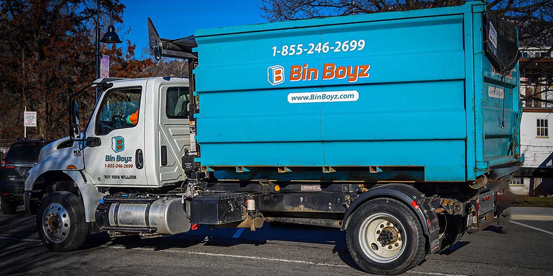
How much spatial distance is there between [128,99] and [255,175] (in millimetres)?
2515

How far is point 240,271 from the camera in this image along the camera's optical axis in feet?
23.4

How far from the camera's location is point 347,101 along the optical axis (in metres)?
6.81

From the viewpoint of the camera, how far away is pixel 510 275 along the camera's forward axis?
21.9 ft

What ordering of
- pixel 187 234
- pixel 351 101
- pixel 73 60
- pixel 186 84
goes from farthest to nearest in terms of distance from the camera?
pixel 73 60, pixel 187 234, pixel 186 84, pixel 351 101

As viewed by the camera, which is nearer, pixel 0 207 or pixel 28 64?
pixel 0 207

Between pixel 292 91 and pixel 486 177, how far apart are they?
2665 mm

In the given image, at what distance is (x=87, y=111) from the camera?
88.5 feet

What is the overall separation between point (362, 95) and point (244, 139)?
5.53ft

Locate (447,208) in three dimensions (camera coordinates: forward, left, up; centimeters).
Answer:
(663, -207, -85)

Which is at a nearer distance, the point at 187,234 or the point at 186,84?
the point at 186,84

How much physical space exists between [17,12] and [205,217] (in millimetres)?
25331

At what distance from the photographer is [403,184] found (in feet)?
22.4

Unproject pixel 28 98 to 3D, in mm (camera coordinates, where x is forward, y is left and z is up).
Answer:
(27812, 12626, 1994)

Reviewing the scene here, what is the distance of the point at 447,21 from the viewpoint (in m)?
6.44

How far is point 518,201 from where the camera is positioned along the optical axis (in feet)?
40.4

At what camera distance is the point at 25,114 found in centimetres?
2208

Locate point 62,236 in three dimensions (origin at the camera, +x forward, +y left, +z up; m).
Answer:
(8.53, 3.35, -1.55)

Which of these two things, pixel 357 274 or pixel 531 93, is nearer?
pixel 357 274

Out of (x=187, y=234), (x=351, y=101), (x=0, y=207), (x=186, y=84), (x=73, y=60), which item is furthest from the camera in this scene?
(x=73, y=60)

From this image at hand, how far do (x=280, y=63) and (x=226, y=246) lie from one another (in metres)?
3.52

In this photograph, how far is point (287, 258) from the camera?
7871 mm

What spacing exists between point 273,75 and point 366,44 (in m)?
1.26
